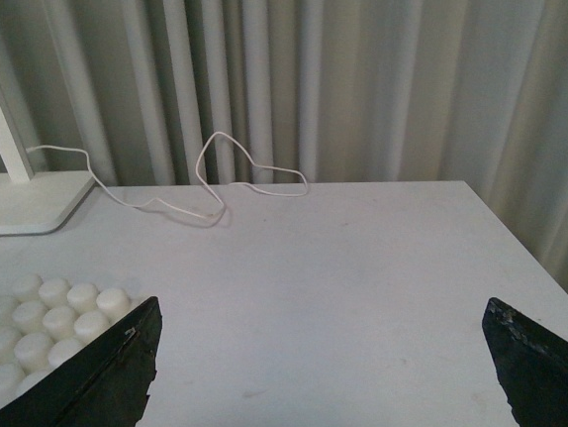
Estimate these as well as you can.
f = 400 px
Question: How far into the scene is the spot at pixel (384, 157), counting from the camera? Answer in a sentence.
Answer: The spot at pixel (384, 157) sits 628 millimetres from the camera.

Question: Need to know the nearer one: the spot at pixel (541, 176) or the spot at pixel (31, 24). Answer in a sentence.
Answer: Comparing the spot at pixel (541, 176) with the spot at pixel (31, 24), the nearer to the camera is the spot at pixel (31, 24).

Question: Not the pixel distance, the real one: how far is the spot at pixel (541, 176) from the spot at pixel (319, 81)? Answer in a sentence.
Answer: The spot at pixel (319, 81) lies at a distance from the spot at pixel (541, 176) of about 398 millimetres.

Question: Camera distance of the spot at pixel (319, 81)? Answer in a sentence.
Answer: The spot at pixel (319, 81) lies at roughly 565 millimetres from the camera.

